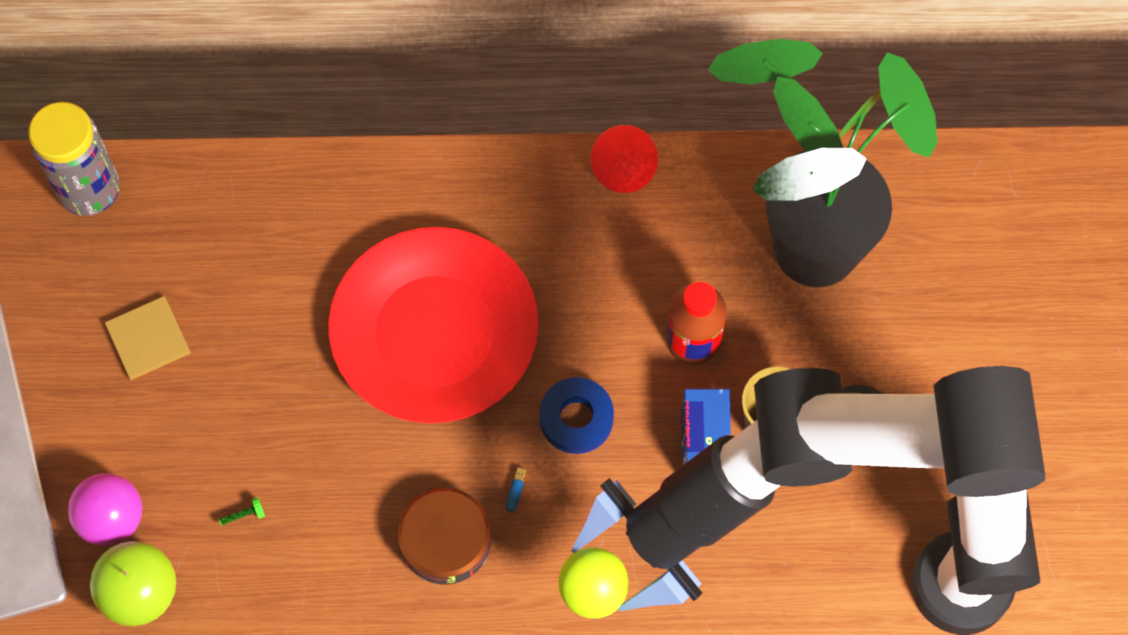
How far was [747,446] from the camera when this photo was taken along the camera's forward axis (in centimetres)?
170.0

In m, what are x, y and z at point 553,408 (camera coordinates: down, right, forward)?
(0.086, -0.010, 2.020)

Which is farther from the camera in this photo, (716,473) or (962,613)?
(962,613)

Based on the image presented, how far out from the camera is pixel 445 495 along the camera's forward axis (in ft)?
6.473

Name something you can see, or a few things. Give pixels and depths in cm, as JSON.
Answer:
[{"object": "can", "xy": [444, 536], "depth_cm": 195.9}, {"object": "plug", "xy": [516, 491], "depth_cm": 199.8}]

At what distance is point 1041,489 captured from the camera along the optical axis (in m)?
2.013

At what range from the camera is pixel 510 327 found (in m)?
2.058

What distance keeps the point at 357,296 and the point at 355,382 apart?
0.296ft

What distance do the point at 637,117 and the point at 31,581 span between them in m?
0.961

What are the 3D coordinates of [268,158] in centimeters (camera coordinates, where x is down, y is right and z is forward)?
(-15.9, -29.5, 213.3)

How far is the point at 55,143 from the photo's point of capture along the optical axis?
6.522ft

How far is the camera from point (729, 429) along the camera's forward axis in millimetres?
1965

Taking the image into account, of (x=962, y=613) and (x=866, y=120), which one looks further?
(x=866, y=120)

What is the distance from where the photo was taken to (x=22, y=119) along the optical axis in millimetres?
2541

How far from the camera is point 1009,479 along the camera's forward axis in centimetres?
150.8

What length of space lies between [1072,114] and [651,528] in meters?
1.054

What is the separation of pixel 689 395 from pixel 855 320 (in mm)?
205
